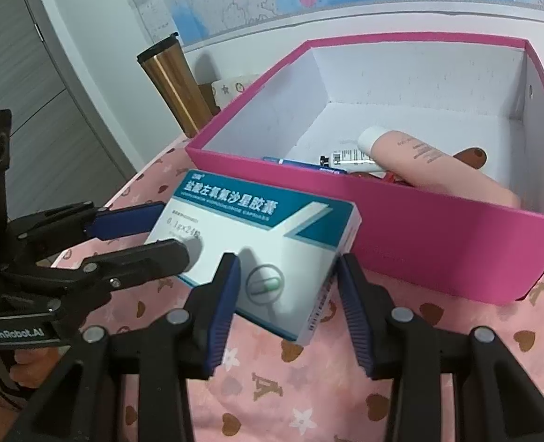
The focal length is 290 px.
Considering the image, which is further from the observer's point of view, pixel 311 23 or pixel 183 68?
pixel 183 68

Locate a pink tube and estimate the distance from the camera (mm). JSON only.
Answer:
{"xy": [433, 167], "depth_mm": 194}

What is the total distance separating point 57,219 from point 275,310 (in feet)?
0.53

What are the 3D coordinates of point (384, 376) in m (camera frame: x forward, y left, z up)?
(0.068, -0.030, -0.044)

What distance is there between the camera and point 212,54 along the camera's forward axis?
51.5cm

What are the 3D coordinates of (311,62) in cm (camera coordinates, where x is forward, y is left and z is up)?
(34.8, -5.2, 21.4)

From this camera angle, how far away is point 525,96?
0.665 ft

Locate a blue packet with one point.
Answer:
(298, 163)

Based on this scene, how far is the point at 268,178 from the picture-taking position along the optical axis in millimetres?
198

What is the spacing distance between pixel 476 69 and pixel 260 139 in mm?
266

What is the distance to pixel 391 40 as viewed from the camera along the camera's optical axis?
0.867ft

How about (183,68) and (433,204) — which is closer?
(433,204)

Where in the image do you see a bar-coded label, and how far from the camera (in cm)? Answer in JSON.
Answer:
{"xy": [347, 157], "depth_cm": 28.0}

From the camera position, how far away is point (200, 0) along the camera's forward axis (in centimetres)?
41.3

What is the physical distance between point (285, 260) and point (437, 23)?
0.33m

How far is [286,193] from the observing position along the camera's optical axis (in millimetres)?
139

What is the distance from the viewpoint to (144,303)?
0.28m

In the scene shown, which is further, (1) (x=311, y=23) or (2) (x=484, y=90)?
(1) (x=311, y=23)

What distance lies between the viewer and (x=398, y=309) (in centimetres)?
7.9

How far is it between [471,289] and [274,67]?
304mm
